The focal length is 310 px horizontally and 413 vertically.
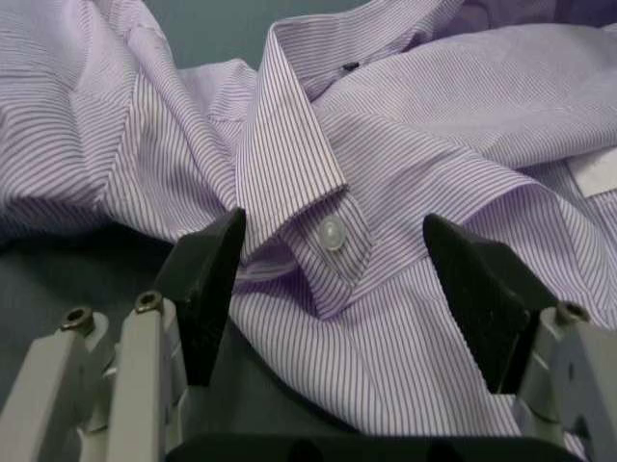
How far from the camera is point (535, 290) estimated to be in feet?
0.299

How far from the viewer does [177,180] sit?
17.7 cm

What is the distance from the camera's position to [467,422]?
13.9 centimetres

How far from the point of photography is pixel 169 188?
176 millimetres

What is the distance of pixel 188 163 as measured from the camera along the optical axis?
17.7cm

